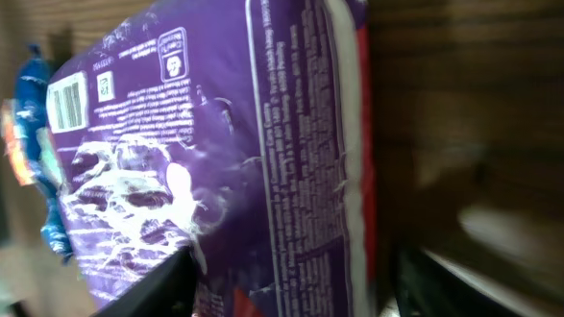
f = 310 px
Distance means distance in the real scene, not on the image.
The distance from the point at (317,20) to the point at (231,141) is 3.3 centimetres.
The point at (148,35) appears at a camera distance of 8.4 centimetres.
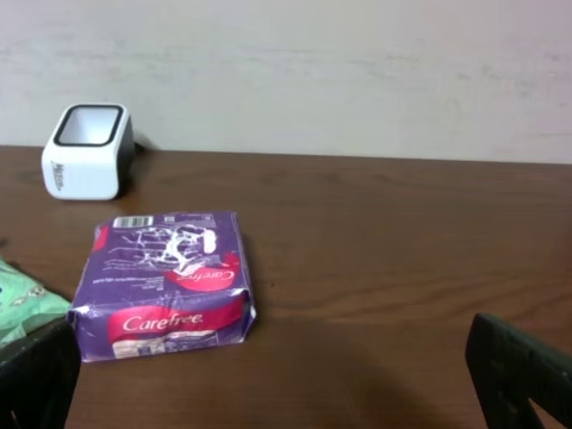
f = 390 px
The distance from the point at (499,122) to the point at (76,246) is 60.0 centimetres.
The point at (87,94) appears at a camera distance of 54.6 centimetres.
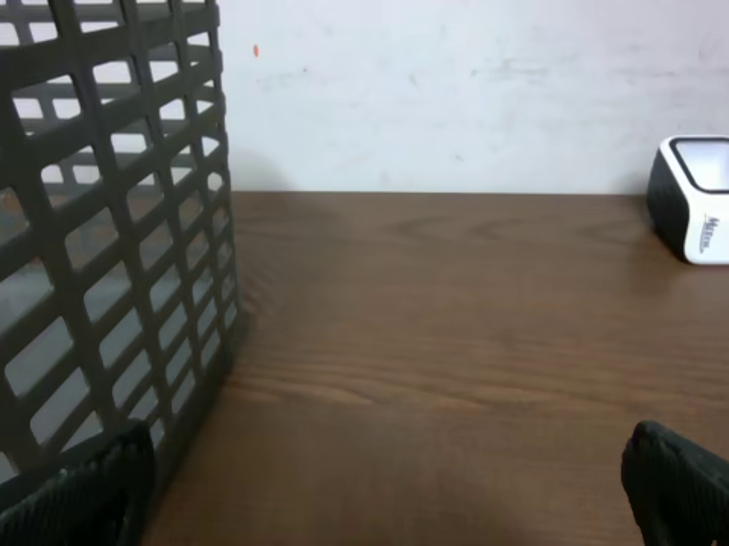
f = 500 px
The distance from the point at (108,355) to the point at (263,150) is 39.2 centimetres.
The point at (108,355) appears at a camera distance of 19.9 centimetres.
